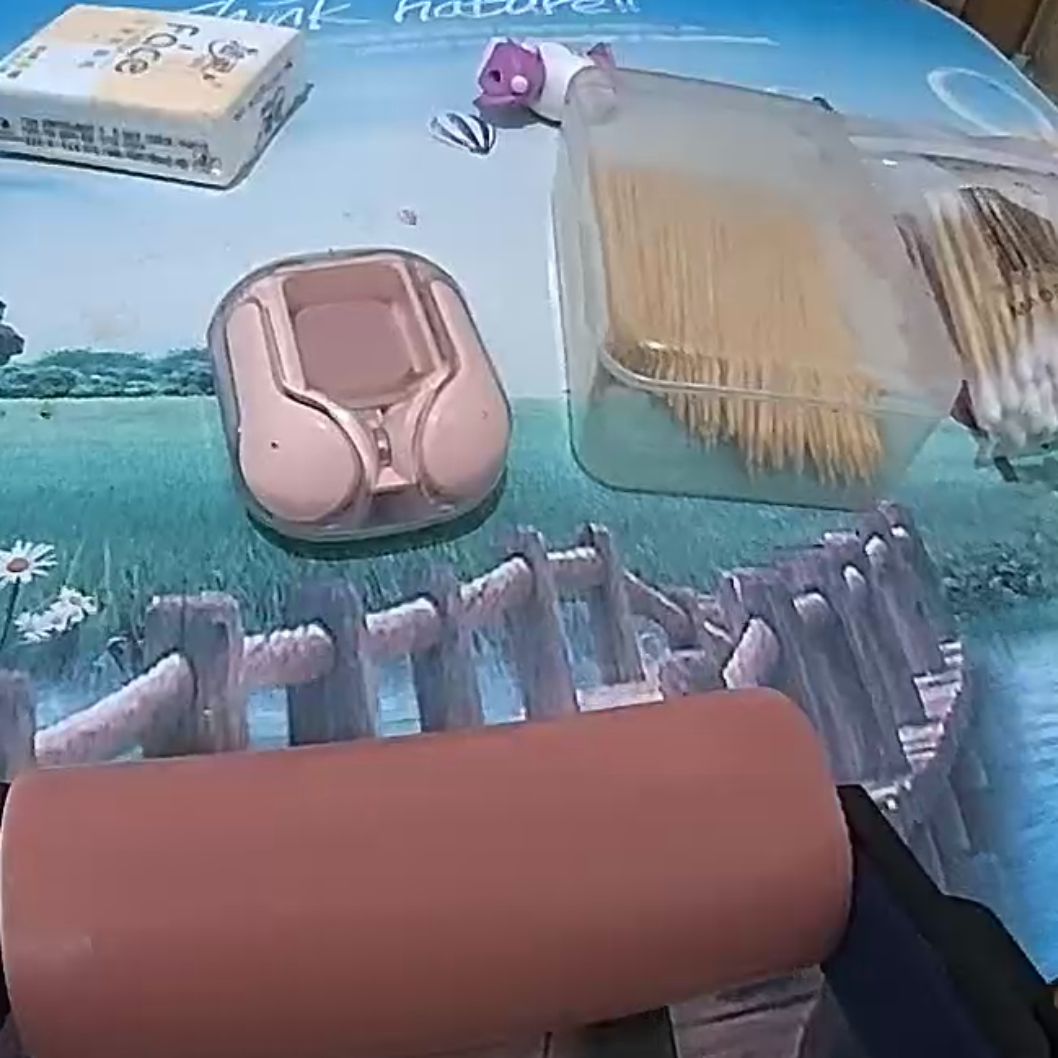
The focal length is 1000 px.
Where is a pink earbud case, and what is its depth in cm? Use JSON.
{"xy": [361, 390], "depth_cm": 13.8}
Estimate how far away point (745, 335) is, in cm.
15.5
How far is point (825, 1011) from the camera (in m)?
0.111
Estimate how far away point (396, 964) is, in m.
0.086
